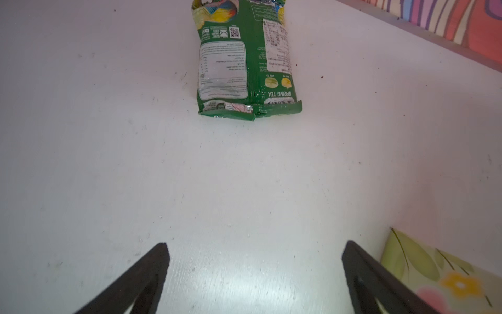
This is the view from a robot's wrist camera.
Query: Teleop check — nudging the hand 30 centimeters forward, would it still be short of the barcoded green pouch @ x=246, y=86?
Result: no
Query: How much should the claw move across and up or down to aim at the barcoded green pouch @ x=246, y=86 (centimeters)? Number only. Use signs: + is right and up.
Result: (-0.6, 6.1)
